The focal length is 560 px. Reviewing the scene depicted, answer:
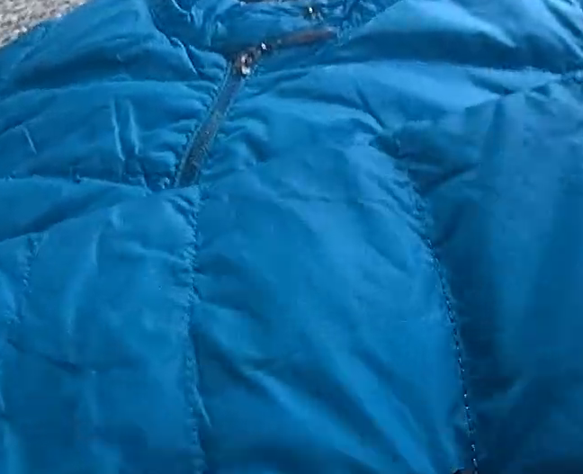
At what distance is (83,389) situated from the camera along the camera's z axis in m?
0.141

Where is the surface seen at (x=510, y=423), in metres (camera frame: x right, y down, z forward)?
(0.049, 0.040, 0.111)

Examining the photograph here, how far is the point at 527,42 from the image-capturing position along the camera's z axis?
208 millimetres

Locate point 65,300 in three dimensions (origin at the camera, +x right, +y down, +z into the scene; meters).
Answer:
(-0.071, 0.018, 0.164)

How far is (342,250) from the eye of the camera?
151 mm

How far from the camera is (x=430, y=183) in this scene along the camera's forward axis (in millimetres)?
159

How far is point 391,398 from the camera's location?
0.122 metres

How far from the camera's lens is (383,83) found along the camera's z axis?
0.216 m

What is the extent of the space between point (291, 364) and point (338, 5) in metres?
0.201

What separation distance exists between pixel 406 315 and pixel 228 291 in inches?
1.89

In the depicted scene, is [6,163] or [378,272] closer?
[378,272]

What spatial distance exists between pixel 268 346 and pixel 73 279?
0.075 metres

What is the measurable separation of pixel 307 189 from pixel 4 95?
0.233 metres

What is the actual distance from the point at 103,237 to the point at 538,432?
0.144 meters

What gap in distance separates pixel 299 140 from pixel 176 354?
9.8cm

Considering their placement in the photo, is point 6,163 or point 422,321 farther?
point 6,163

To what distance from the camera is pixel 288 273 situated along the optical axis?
149 mm

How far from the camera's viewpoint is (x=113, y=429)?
0.131m

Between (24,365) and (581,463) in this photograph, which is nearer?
(581,463)

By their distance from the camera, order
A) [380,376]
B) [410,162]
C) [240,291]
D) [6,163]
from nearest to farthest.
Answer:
[380,376]
[240,291]
[410,162]
[6,163]

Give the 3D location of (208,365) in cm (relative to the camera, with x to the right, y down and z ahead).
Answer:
(-2.1, 3.2, 13.6)

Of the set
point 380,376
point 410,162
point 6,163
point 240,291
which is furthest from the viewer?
point 6,163

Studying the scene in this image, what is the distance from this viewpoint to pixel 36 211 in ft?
0.726
